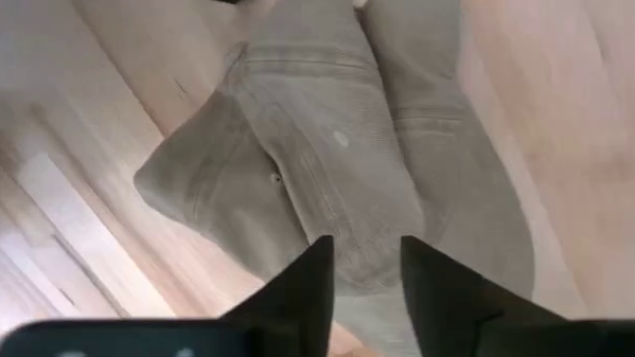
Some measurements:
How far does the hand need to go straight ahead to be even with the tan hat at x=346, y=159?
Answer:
7.5 cm or so.
